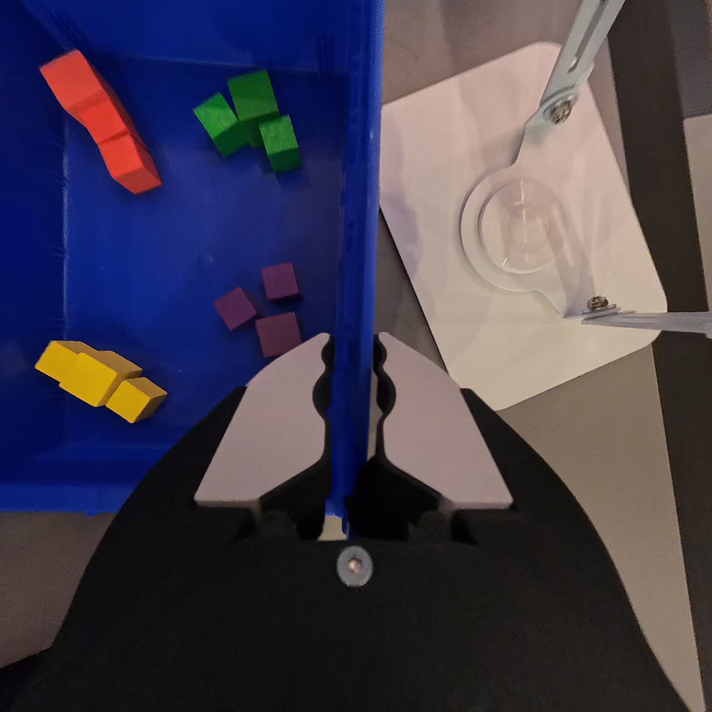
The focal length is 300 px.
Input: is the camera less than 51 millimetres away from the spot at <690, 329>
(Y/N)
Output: N.
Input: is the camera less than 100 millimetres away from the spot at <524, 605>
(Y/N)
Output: Y.
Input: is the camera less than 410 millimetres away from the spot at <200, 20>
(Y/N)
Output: Y.
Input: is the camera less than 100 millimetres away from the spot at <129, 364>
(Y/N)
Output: N.
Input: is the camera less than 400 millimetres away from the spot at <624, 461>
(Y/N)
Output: Y.
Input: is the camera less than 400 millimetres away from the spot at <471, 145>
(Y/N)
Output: Y.
